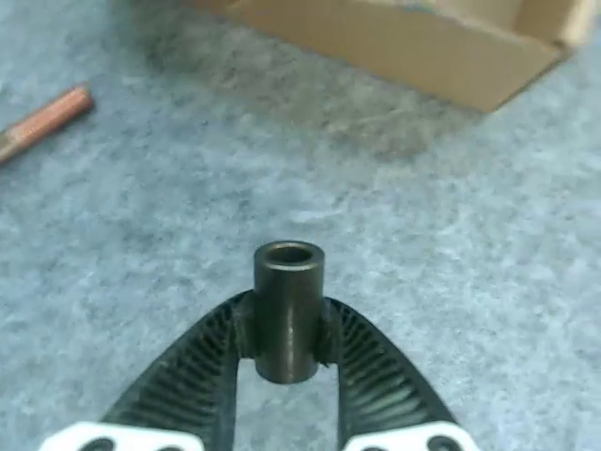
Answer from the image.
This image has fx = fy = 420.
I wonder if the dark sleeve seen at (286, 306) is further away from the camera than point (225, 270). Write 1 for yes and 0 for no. 0
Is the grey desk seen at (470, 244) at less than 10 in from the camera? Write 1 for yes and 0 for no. 1
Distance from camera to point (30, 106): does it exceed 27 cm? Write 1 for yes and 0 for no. 0
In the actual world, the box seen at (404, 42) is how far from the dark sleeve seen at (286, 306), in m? 0.086 m
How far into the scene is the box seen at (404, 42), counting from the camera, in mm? 128 mm
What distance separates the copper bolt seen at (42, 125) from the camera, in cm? 15.6 cm
